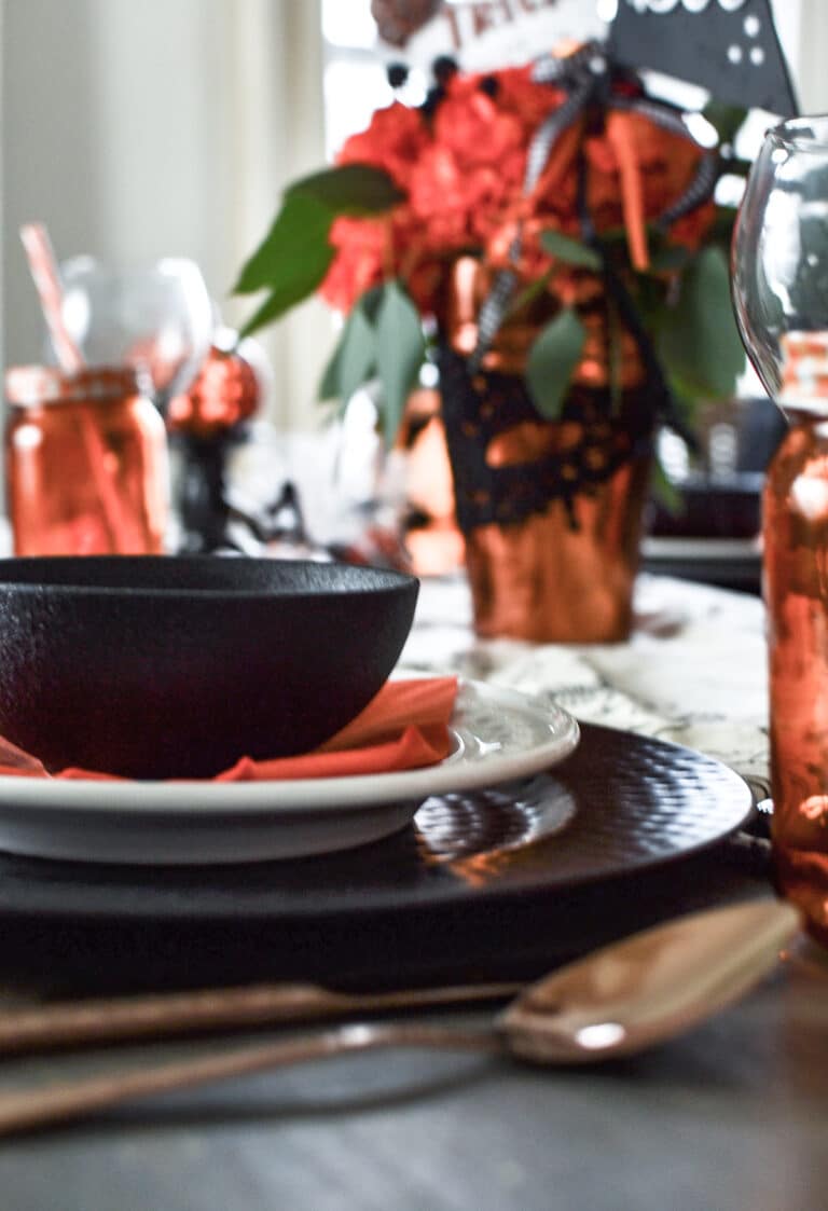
1. Checking: how far is the floral arrangement from my camera right now? Report lengths in m.
Looking through the camera, the floral arrangement is about 1.33 metres away.
2. Checking: how far is the copper vase at (546, 480) from my camera right now? Report lengths in m.
Looking through the camera, the copper vase at (546, 480) is about 1.34 metres away.
3. Checking: how far is the red striped straw at (74, 366) from my camera right now? Report lengths in m.
Looking through the camera, the red striped straw at (74, 366) is about 1.47 metres away.
4. Checking: how far is the spot at pixel (289, 946) from my camera right now? Report lengths in m.
Looking through the camera, the spot at pixel (289, 946) is about 0.76 metres away.
5. Checking: how far is the spot at pixel (805, 792) from my camera right now? Report lengths in m.
Looking through the camera, the spot at pixel (805, 792) is about 0.80 metres away.
6. Checking: how far is the spot at pixel (155, 957) from my camera right now? Report lengths in m.
Looking through the camera, the spot at pixel (155, 957) is about 0.75 metres away.
